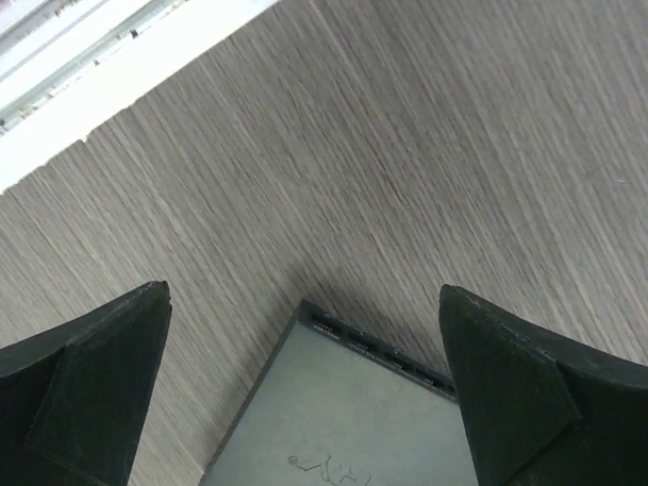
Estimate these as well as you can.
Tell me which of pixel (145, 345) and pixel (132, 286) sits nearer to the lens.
Pixel (145, 345)
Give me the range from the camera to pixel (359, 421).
17.6 cm
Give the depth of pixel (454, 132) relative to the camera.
17.7 cm
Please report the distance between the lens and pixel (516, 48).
17.0 cm
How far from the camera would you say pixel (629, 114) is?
17.3 cm
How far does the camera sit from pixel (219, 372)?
20.1 cm
